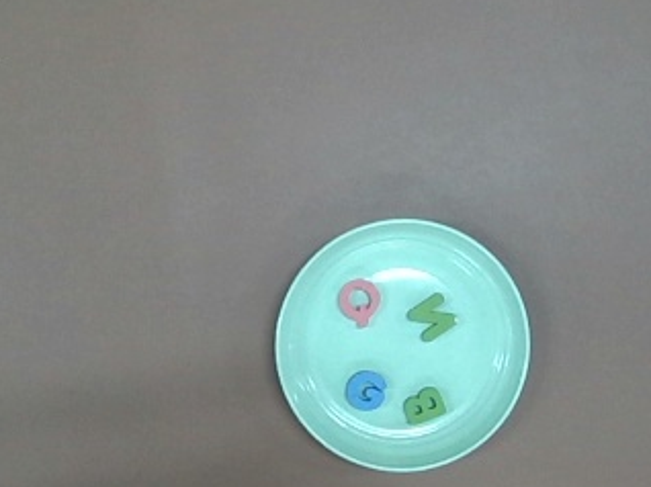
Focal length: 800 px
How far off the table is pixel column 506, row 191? 0.0 centimeters
